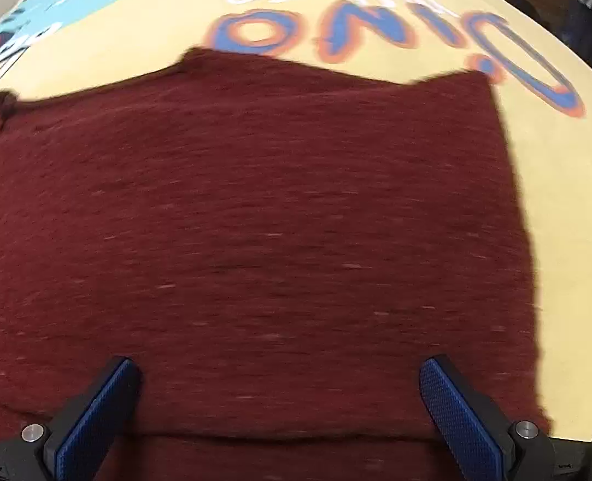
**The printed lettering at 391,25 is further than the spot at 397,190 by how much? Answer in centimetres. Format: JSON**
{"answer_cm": 11.8}

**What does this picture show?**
A dark red cloth lying on a pale yellow surface with colorful lettering, seen between two blue-padded gripper fingers.

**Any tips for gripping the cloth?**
Pinch a fold or edge gently.

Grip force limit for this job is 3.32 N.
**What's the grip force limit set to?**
3.32 N

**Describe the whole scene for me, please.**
A dark red piece of fabric with small lighter flecks lies across most of the view, on a pale yellow surface. Blue lettering with orange-red edges shows on the surface at the top, with a patch of light blue in the top left. Two gripper fingers with blue pads come in from the bottom corners.

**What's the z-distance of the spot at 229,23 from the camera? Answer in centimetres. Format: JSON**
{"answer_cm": 24.4}

